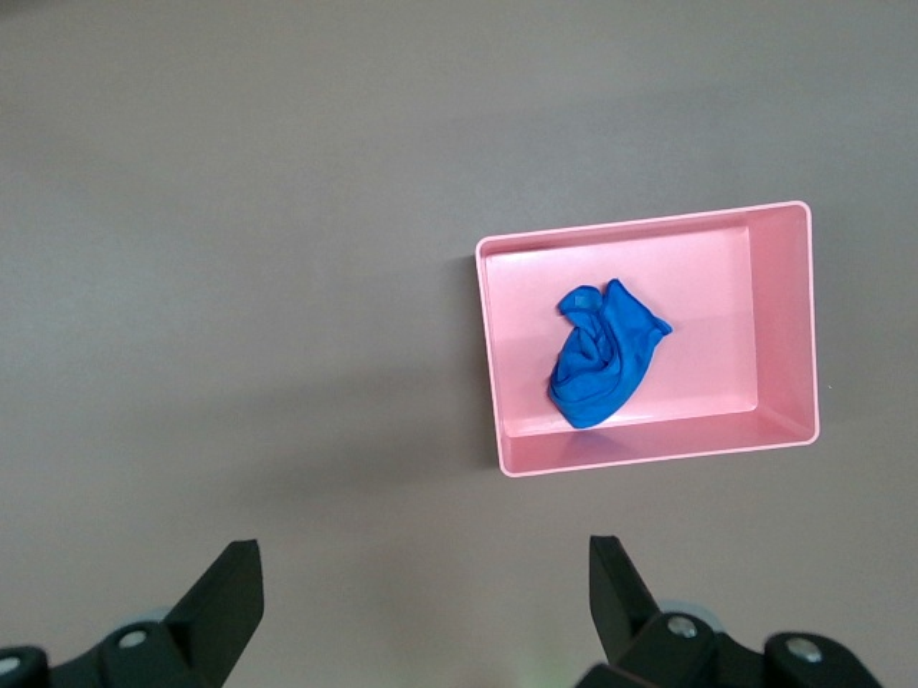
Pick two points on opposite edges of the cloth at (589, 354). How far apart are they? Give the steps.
Actual size ≈ 14.3 cm
Edges: (551, 397), (638, 301)
Size in the image = sqrt((638 - 551)^2 + (397 - 301)^2) = 130 px
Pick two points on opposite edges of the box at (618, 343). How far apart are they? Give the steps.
Actual size ≈ 33.2 cm
Edges: (489, 358), (812, 321)
Size in the image = sqrt((812 - 489)^2 + (358 - 321)^2) = 325 px
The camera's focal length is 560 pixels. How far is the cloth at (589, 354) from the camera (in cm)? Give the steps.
Depth = focal length * actual size / size in the image = 560 * 14.3 / 130 = 61.6 cm
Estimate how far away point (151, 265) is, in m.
0.63
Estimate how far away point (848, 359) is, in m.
0.63
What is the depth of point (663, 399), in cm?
64.7
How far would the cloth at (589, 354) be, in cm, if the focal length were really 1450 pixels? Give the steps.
Depth = focal length * actual size / size in the image = 1450 * 14.3 / 130 = 159.5 cm
